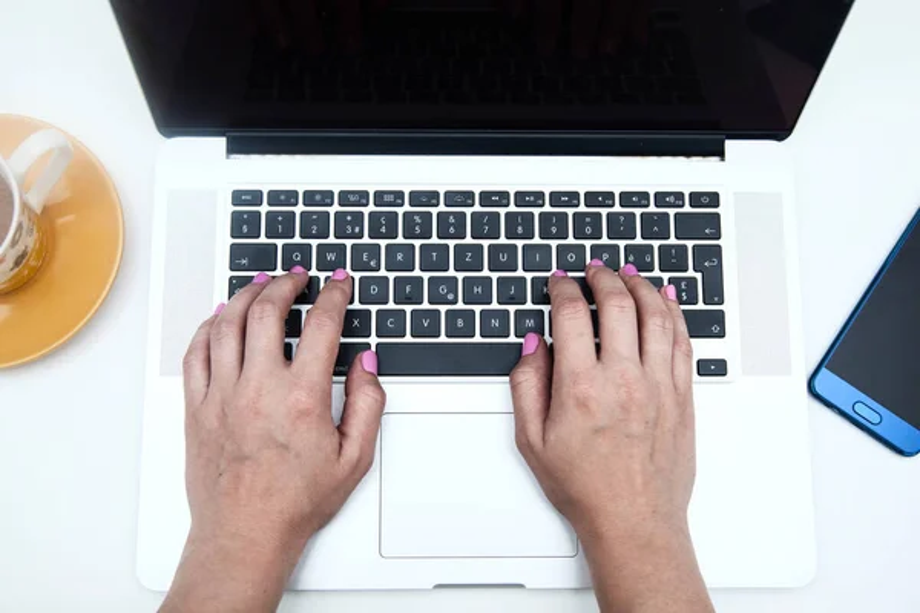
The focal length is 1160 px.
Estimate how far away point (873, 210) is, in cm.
66.9
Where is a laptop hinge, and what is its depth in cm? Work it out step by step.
Pixel: (476, 144)
Opposite edges: (227, 144), (724, 144)
Size in pixels = 724 - 227 = 497 px
Real size ~ 27.7 cm
Depth = focal length * real size / size in pixels = 1160 * 27.7 / 497 = 64.7 cm
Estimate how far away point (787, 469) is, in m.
0.630
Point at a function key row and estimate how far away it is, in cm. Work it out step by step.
Pixel: (457, 199)
Opposite edges: (232, 195), (715, 199)
Size in pixels = sqrt((715 - 232)**2 + (199 - 195)**2) = 483 px
Real size ~ 26.8 cm
Depth = focal length * real size / size in pixels = 1160 * 26.8 / 483 = 64.4 cm
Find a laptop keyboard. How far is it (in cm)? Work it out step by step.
Pixel: (476, 262)
Opposite edges: (232, 267), (719, 262)
Size in pixels = sqrt((719 - 232)**2 + (267 - 262)**2) = 487 px
Real size ~ 26.8 cm
Depth = focal length * real size / size in pixels = 1160 * 26.8 / 487 = 63.8 cm
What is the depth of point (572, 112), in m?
0.628
